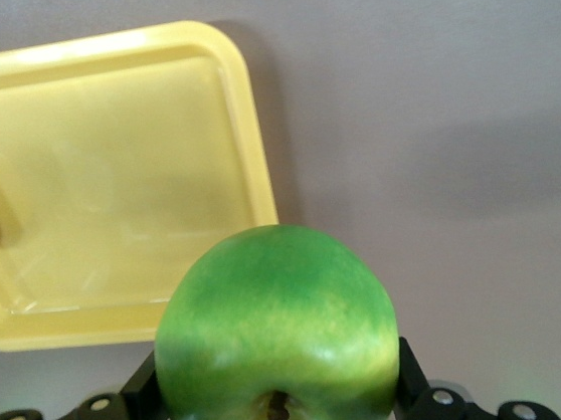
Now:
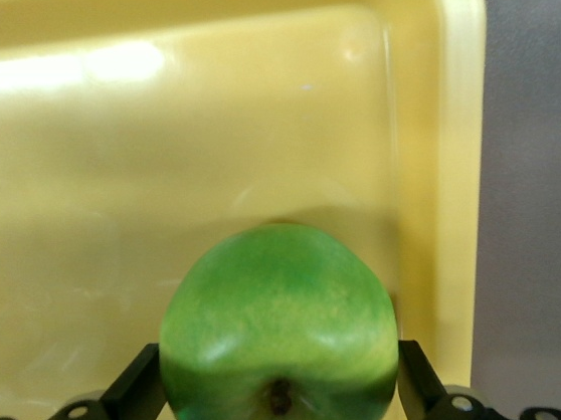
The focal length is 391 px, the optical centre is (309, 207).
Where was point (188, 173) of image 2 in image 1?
[134, 140]
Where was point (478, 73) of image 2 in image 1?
[246, 91]
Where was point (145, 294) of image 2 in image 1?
[120, 206]
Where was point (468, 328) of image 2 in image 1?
[271, 211]
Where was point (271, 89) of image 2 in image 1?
[168, 97]
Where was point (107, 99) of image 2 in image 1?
[89, 104]
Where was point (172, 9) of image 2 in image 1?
[113, 63]
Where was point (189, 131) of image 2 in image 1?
[131, 118]
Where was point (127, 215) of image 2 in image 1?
[106, 163]
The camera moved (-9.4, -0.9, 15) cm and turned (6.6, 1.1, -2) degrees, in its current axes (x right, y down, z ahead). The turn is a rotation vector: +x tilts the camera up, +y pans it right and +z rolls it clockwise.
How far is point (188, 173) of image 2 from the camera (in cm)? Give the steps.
Same point in image 1: (134, 140)
Lens distortion: small
Without the rotation = (134, 140) rotated by (-6.6, -1.1, 2) degrees = (129, 179)
Disparity in x = 129 - 188 = -59 px
Pixels from centre = 129 - 309 = -180 px
Depth = (focal length × move right - pixels from centre × move ahead) / disparity = (391 × (-9.4) - (-180) × 15) / (-59) = (-3675.4 - (-2700)) / (-59) = -975.4 / (-59) = 16.5 cm
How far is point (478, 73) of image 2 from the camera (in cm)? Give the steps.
Same point in image 1: (246, 91)
Lens distortion: small
Without the rotation = (246, 91) rotated by (-6.6, -1.1, 2) degrees = (243, 136)
Disparity in x = 243 - 478 = -235 px
Pixels from centre = 243 - 309 = -66 px
Depth = (focal length × move right - pixels from centre × move ahead) / disparity = (391 × (-9.4) - (-66) × 15) / (-235) = (-3675.4 - (-990)) / (-235) = -2685.4 / (-235) = 11.4 cm
